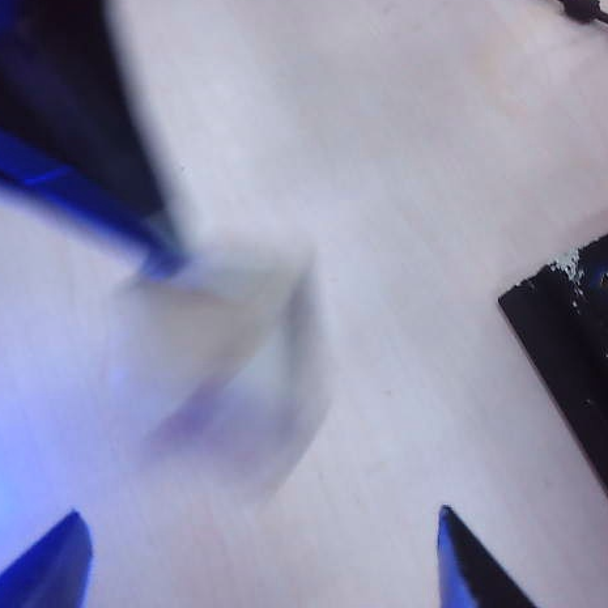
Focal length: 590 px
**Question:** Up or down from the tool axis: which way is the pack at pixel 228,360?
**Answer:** Down.

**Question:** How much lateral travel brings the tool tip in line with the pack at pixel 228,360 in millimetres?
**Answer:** Left 50 millimetres.

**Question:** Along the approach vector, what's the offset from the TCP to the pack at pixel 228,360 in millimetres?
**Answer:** Roughly 202 millimetres.

